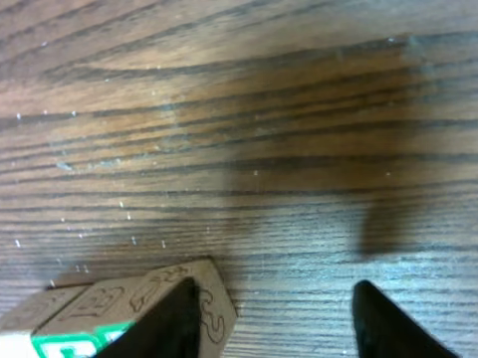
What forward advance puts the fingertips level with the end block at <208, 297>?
Roughly 0.014 m ahead of the tips.
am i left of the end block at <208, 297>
no
